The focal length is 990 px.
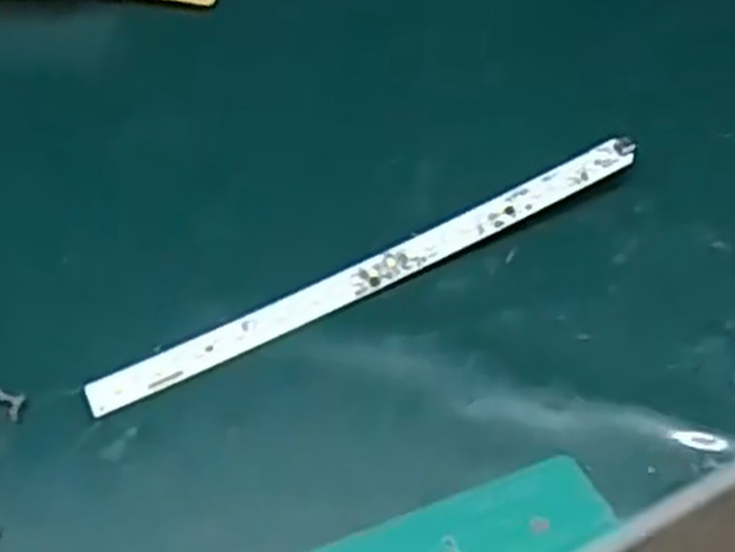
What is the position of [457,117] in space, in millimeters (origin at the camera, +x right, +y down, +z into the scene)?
(49, -85, 534)

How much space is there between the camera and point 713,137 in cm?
50.6

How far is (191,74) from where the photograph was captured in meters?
0.562

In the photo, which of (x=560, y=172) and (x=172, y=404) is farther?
(x=560, y=172)

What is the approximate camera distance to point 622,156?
0.489m

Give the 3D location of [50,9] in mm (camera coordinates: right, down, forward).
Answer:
(-191, -160, 595)

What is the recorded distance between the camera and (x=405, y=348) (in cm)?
44.3

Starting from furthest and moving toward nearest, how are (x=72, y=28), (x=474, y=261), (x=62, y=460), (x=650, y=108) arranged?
(x=72, y=28) > (x=650, y=108) > (x=474, y=261) > (x=62, y=460)

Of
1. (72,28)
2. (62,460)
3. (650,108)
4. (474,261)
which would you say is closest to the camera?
(62,460)

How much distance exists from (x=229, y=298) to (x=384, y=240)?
0.265 ft

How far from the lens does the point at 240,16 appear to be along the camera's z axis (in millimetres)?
586

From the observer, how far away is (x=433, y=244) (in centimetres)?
47.7

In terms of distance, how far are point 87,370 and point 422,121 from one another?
8.62 inches

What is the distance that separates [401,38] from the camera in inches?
22.37

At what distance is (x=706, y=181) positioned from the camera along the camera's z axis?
48.7 cm

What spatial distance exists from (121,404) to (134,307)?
0.168 ft

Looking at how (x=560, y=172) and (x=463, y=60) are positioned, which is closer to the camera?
(x=560, y=172)

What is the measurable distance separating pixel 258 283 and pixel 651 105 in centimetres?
22.9

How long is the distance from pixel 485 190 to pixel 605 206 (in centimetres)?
6.0

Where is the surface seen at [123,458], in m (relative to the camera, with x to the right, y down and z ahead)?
(-0.106, 0.079, 0.427)

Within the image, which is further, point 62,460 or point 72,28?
point 72,28

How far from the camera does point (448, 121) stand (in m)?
0.534

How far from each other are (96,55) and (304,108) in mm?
136
